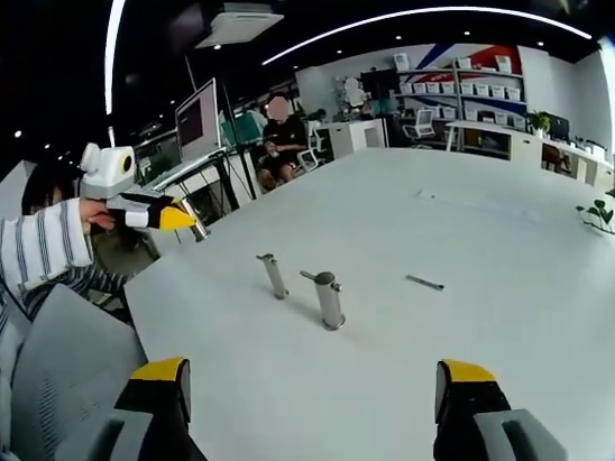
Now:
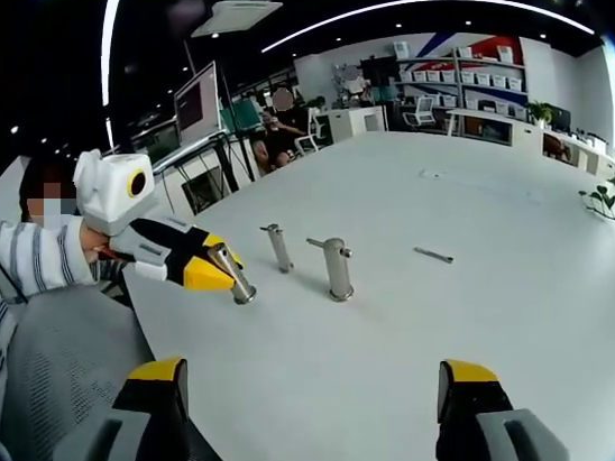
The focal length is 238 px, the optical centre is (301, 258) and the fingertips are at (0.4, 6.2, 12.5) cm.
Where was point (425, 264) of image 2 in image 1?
[417, 292]
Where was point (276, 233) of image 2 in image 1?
[271, 263]
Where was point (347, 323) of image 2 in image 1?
[339, 352]
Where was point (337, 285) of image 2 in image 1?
[329, 315]
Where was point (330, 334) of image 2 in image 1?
[322, 362]
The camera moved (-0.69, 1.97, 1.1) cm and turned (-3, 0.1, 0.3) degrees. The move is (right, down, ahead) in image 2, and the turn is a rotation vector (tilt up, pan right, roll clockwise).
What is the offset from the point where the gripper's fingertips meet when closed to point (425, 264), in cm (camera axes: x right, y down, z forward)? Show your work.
Match in image 1: (417, 292)
Lens distortion: too large to triangulate
Depth by eye ≈ 24.9 cm
Right of the camera ≈ 14.4 cm
Down from the camera ≈ 0.7 cm
Offset = (right, down, depth) − fingertips = (14.4, 0.7, 24.9) − (0.4, 6.2, 12.5) = (14.0, -5.5, 12.4) cm
Between the fingers? no
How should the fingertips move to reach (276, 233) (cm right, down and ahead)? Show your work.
Match in image 1: (271, 263)
Lens distortion: small
With the camera's turn undone = (271, 263) rotated by (3, -0.1, -0.3) degrees = (271, 251)
Shift in y = 251 − 233 = 18 px
Pixels from centre = 251 − 258 = -7 px
Depth = (focal length × move down − pixels from centre × move ahead) ÷ shift = (238 × 1.97 − (-7) × 1.1) ÷ 18 = (468.86 − (-7.7)) ÷ 18 = 476.56 ÷ 18 = 26.5 cm
Right of the camera = (x − centre x) × depth ÷ focal length = (276 − 301) × 26.5 ÷ 238 = -2.8 cm
Down from the camera = (y − centre y) × depth ÷ focal length = (233 − 258) × 26.5 ÷ 238 = -2.8 cm
Offset = (right, down, depth) − fingertips = (-2.8, -2.8, 26.5) − (0.4, 6.2, 12.5) = (-3.2, -9.0, 14.0) cm
Between the fingers? no
